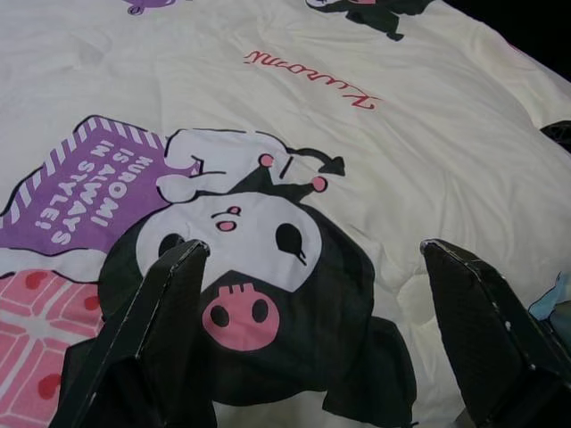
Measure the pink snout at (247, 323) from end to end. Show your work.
Physical span ≈ 3.5 cm
Opposite edges: (216, 298), (270, 342)
Span in pixels = √((270 − 216)² + (342 − 298)²) = 70 px
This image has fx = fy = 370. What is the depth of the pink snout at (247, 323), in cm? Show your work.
Depth = focal length × physical span / span in pixels = 370 × 3.5 / 70 = 18.5 cm
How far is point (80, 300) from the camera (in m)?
0.170
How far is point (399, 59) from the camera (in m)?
0.372
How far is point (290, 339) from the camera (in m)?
0.185
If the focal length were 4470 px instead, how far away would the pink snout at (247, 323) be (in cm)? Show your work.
Depth = focal length × physical span / span in pixels = 4470 × 3.5 / 70 = 223.5 cm
